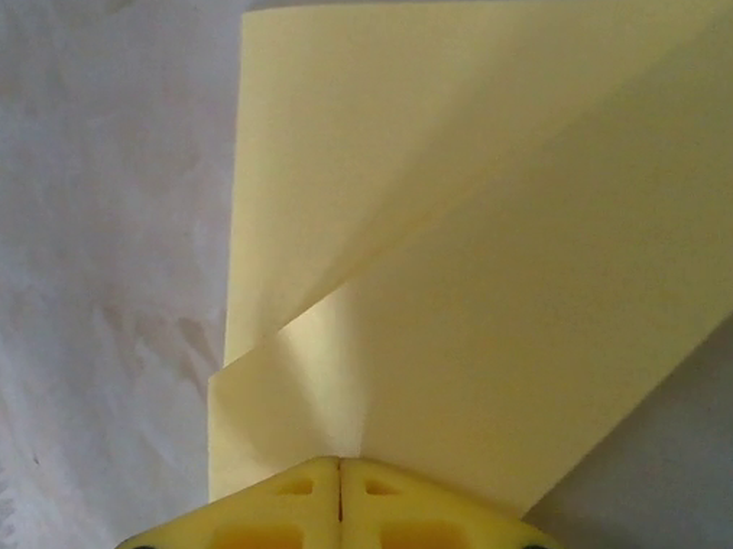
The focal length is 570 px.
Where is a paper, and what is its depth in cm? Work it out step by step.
Location: (495, 252)
Edges: (503, 2), (503, 504)
Apparent size = 504 - 2 = 502 px
Real size ~ 6.2 cm
Distance from the camera = focal length * real size / apparent size = 570 * 6.2 / 502 = 7.0 cm
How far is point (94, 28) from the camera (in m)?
0.12
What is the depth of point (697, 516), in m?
0.06
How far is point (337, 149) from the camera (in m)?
0.08
